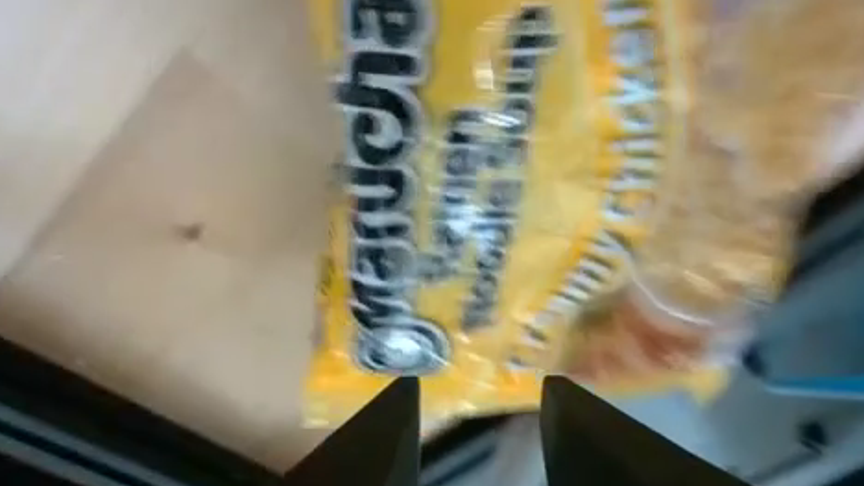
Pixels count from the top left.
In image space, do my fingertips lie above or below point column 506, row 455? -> Above.
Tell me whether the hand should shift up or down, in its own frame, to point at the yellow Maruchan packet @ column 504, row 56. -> Up.
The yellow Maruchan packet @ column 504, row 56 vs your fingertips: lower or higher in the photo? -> Higher.
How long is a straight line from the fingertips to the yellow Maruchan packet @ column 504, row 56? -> Around 5.9cm.
